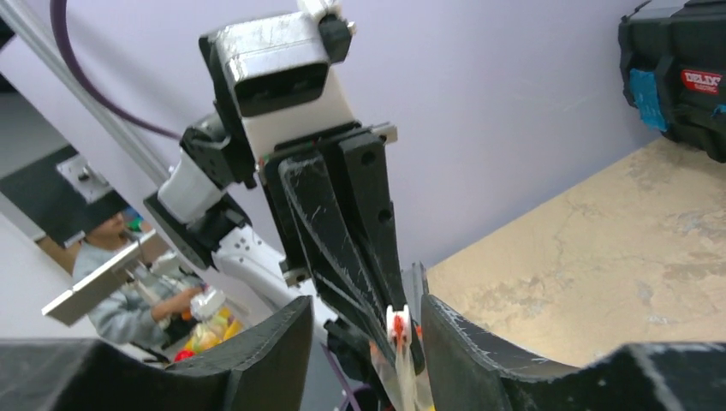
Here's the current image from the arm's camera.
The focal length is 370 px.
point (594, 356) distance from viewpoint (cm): 38.5
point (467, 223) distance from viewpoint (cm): 72.7
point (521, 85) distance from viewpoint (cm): 62.6
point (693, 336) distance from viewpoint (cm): 34.2
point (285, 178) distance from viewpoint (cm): 17.6
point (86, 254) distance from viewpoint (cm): 159.9
